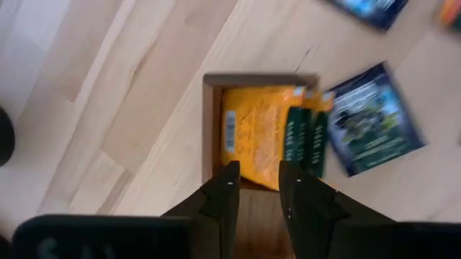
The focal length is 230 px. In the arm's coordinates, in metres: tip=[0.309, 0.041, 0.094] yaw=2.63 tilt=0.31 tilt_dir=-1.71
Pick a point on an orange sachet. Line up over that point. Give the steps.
Orange sachet: pixel (253, 140)
Where the gripper would land: (256, 155)
Error right in the picture ≈ -0.002 m
Error up in the picture ≈ 0.009 m
Picture right, in the arm's axes = (cos(yaw), sin(yaw)) = (cos(2.63), sin(2.63)) = (-0.872, 0.490)
Picture up, in the arm's axes = (-sin(yaw), cos(yaw)) = (-0.490, -0.872)
Move = error right × picture right + error up × picture up = -0.002 × (-0.872, 0.490) + 0.009 × (-0.490, -0.872) = (-0.003, -0.009) m
Target = tip + move = (0.309, 0.041) + (-0.003, -0.009) = (0.306, 0.032) m
Distance to move = √((-0.003)² + (-0.009)²) = 0.009 m
Lined up already (within 0.02 m)? 0.009 < 0.02, so yes
